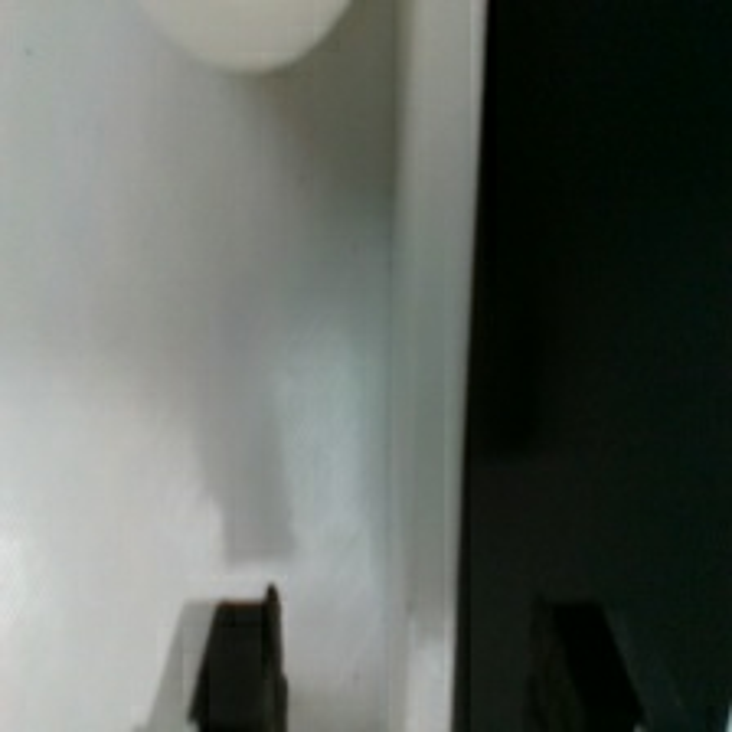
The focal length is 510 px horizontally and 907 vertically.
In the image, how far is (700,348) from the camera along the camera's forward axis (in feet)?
0.323

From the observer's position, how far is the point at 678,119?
89 millimetres

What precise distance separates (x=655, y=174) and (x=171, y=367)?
0.086 metres

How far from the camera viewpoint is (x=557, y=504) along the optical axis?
102mm

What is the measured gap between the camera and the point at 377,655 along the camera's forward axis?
0.104 meters

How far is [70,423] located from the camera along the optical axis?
8.9 centimetres

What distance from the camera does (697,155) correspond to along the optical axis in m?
0.091

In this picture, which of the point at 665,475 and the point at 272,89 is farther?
the point at 665,475

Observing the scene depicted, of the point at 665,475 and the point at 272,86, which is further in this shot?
the point at 665,475

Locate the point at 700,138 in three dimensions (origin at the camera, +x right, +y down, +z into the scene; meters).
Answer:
(0.058, -0.022, 0.090)

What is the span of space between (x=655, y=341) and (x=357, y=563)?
0.061m

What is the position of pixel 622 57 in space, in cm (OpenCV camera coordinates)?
(4.2, -2.8, 8.7)

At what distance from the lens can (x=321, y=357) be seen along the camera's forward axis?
0.298ft

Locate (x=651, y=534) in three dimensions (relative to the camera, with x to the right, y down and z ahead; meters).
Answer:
(0.057, 0.020, 0.106)

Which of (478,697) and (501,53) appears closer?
(501,53)

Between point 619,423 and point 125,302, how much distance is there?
9.1cm

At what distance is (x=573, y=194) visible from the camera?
91 millimetres

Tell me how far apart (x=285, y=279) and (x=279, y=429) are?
0.016 metres

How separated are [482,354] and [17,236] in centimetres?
7.8

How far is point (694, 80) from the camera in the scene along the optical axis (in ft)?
0.290
